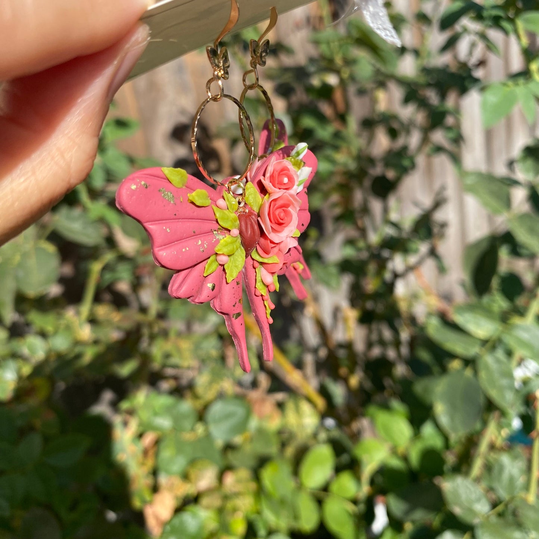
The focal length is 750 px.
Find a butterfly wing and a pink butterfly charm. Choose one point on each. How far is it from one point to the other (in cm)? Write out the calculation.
Butterfly wing: at (185, 244), depth: about 12.7 cm
Pink butterfly charm: at (228, 234), depth: about 13.4 cm
Offset across the image: about 0.7 cm
Depth offset = 13.4 - 12.7 = 0.7 cm
Straight-line distance = sqrt(offset across the image^2 + depth offset^2) = sqrt(0.7^2 + 0.7^2) = 1.0 cm
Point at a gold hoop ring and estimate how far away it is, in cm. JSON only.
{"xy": [246, 140], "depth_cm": 14.4}
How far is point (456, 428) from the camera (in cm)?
17.7
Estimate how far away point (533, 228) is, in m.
0.176
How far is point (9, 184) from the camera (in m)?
0.128
